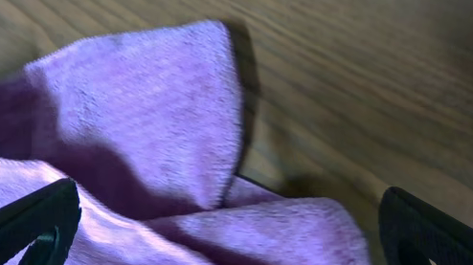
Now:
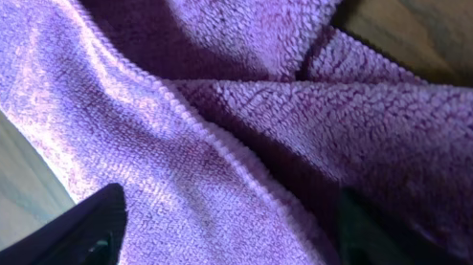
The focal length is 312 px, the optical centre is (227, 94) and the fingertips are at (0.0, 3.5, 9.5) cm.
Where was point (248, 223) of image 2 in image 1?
out of view
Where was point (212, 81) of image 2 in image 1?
[167, 217]
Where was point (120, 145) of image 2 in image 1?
out of view
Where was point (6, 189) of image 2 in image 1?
out of view
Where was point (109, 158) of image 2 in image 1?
out of view
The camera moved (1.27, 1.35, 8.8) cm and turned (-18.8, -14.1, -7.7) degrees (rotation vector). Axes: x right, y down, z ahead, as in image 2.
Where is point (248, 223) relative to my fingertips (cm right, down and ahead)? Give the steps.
Match in image 1: out of view, so can't triangulate
Depth ≈ 11.5 cm
Right of the camera = (x - centre x) * depth / focal length = (248 - 227) * 11.5 / 312 = 0.8 cm
Down from the camera = (y - centre y) * depth / focal length = (223 - 94) * 11.5 / 312 = 4.8 cm
Offset = (right, down, depth) - fingertips = (0.8, 4.8, 11.5) - (0.0, 3.5, 9.5) = (0.8, 1.3, 2.0) cm
Is that point where the fingertips would close? no
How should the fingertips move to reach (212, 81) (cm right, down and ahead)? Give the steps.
Match in image 1: (167, 217)
Lens distortion: small
With the camera's turn undone = (167, 217) rotated by (18.8, 14.1, 7.7) degrees = (238, 104)
Parallax in x = 238 - 212 = 26 px
Pixels from centre = 238 - 227 = 11 px
Depth = (focal length * move right - pixels from centre * move ahead) / parallax = (312 * 1.27 - 11 * 8.8) / 26 = (396.24 - 96.8) / 26 = 299.44 / 26 = 11.5 cm
Right of the camera = (x - centre x) * depth / focal length = (212 - 227) * 11.5 / 312 = -0.6 cm
Down from the camera = (y - centre y) * depth / focal length = (81 - 94) * 11.5 / 312 = -0.5 cm
Offset = (right, down, depth) - fingertips = (-0.6, -0.5, 11.5) - (0.0, 3.5, 9.5) = (-0.6, -4.0, 2.0) cm
Is that point where the fingertips would close? no
